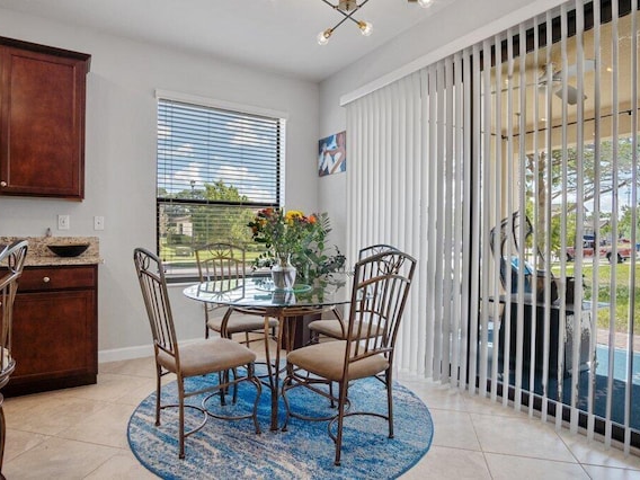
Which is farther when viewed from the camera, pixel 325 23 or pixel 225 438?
pixel 325 23

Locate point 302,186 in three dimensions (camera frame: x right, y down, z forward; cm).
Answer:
(-19, -59, 458)

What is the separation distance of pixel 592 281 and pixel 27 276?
3433mm

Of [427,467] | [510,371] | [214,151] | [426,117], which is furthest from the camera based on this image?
[214,151]

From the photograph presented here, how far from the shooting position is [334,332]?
2.83 metres

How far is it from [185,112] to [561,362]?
3.61 metres

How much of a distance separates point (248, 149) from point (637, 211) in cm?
329

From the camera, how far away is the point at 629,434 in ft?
6.87

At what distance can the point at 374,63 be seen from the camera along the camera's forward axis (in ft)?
12.6

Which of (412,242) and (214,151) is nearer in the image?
(412,242)

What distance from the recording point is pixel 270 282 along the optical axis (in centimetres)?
296

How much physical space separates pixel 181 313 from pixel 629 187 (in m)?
3.52

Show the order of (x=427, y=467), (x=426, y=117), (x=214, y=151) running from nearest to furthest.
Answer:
(x=427, y=467), (x=426, y=117), (x=214, y=151)

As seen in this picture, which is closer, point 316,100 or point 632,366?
point 632,366

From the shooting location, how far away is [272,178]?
448 centimetres

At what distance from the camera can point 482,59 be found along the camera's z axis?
283cm

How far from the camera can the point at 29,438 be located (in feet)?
7.32

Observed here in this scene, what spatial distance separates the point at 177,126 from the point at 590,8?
10.6ft

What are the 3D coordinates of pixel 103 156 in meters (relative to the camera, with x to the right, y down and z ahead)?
(-1.84, -0.71, 3.51)

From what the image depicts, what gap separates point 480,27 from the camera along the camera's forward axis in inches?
110

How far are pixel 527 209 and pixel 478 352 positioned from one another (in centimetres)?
103

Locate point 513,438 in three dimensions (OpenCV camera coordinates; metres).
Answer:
(1.05, 1.08, 2.30)

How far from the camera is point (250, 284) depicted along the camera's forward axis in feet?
9.36
